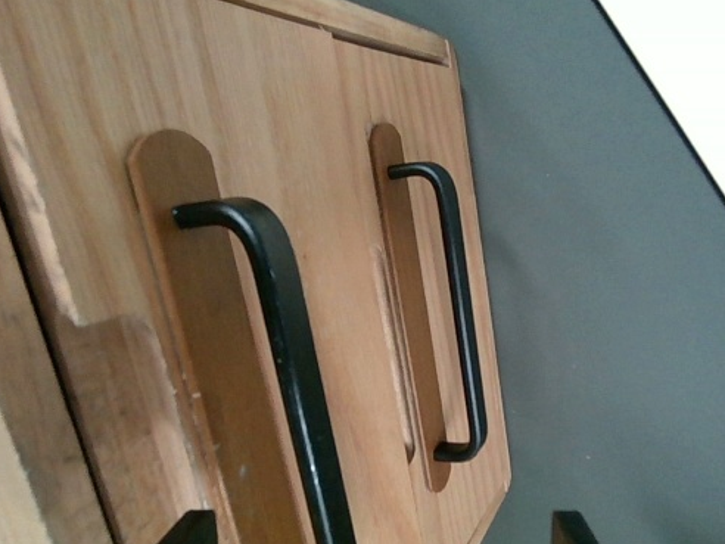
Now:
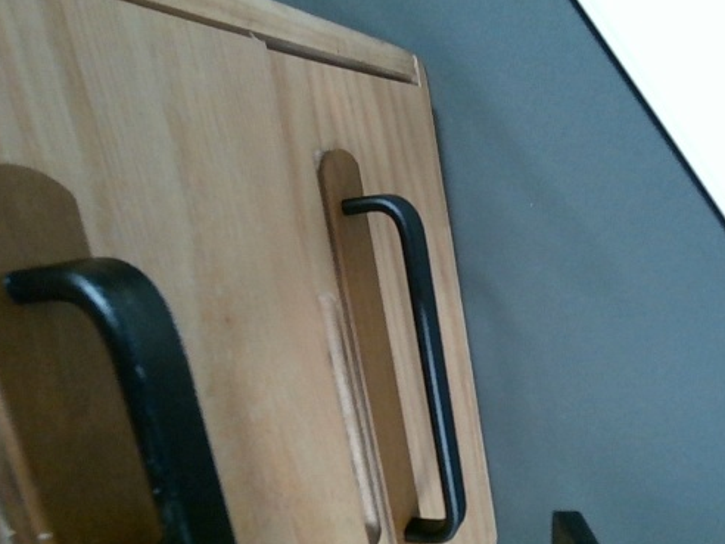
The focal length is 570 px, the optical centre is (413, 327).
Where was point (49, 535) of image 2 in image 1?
[199, 395]
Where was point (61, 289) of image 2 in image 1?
[214, 217]
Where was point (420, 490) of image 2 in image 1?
[447, 420]
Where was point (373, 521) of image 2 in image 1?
[408, 441]
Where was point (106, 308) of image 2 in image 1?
[249, 229]
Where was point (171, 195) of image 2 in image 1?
[267, 156]
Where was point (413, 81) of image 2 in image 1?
[445, 63]
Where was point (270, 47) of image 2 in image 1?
[334, 37]
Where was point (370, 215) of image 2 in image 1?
[410, 180]
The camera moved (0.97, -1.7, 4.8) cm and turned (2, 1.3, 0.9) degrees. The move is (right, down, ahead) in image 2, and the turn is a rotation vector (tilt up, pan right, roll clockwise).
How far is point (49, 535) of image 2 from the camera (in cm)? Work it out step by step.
Same point in image 1: (199, 395)
Lens distortion: small
Corrected for the turn = (199, 395) rotated by (-2, -1.3, -0.9) degrees = (184, 419)
Shift in x = 184 - 49 = 135 px
Pixels from centre = 184 - 413 = -229 px
Depth = (focal length * move right - pixels from centre * move ahead) / shift = (570 * 0.97 - (-229) * 4.8) / 135 = (552.9 - (-1099.2)) / 135 = 1652.1 / 135 = 12.2 cm
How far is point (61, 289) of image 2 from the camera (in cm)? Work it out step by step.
Same point in image 1: (214, 217)
Lens distortion: small
Corrected for the turn = (214, 217) rotated by (-2, -1.3, -0.9) degrees = (199, 240)
Shift in x = 199 - 61 = 138 px
Pixels from centre = 199 - 413 = -214 px
Depth = (focal length * move right - pixels from centre * move ahead) / shift = (570 * 0.97 - (-214) * 4.8) / 138 = (552.9 - (-1027.2)) / 138 = 1580.1 / 138 = 11.4 cm
